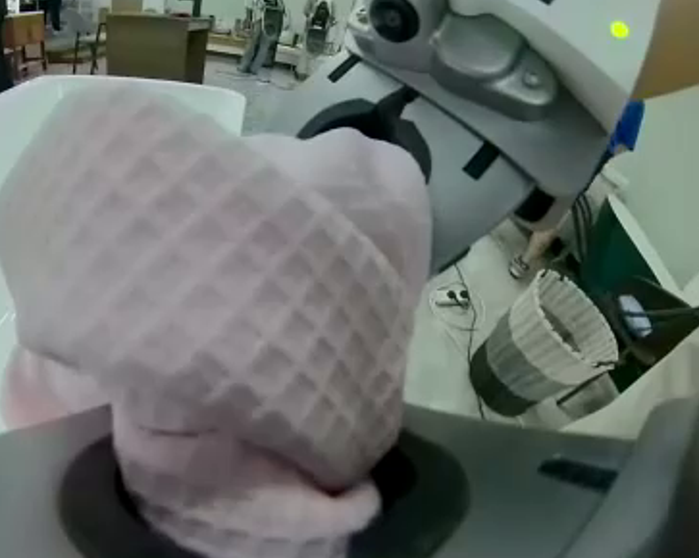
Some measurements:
**Question:** Could you estimate how far the spot at pixel x=199, y=25 is from the camera? Tell me briefly.
**Answer:** From the lens, the spot at pixel x=199, y=25 is about 1.30 m away.

**Question:** Estimate the camera's range to the spot at pixel x=118, y=31. Tell me briefly.
**Answer:** The spot at pixel x=118, y=31 has a depth from the camera of 0.88 m.

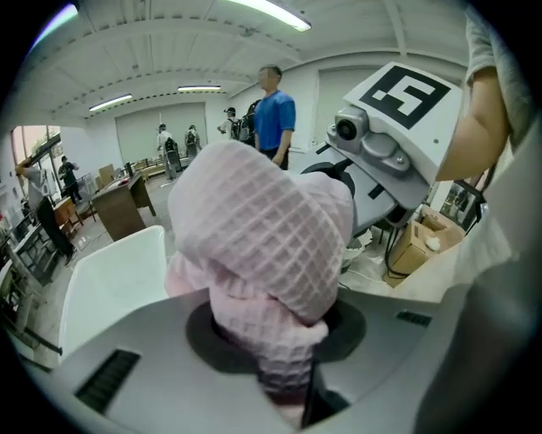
**Question:** Could you estimate how far the spot at pixel x=306, y=147 is from the camera? Tell me briefly.
**Answer:** From the lens, the spot at pixel x=306, y=147 is about 2.84 m away.

**Question:** Estimate the camera's range to the spot at pixel x=347, y=280. Tell me briefly.
**Answer:** The spot at pixel x=347, y=280 has a depth from the camera of 0.96 m.

